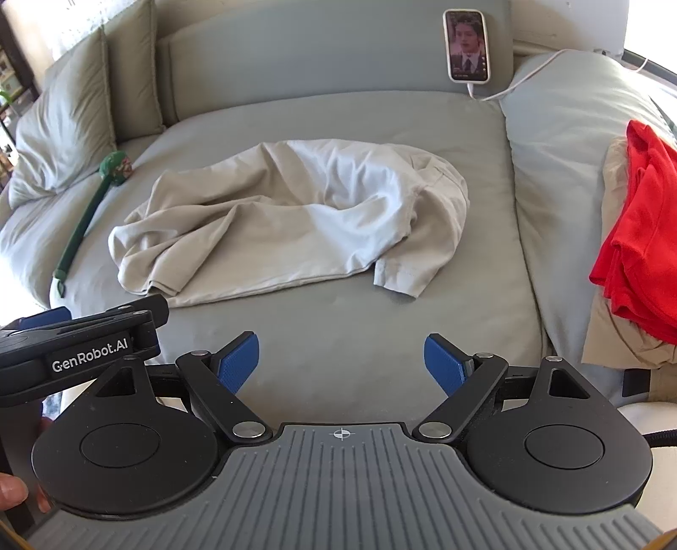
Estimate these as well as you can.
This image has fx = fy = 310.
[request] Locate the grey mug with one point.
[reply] Not in frame
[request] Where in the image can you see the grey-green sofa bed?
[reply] x=339, y=330
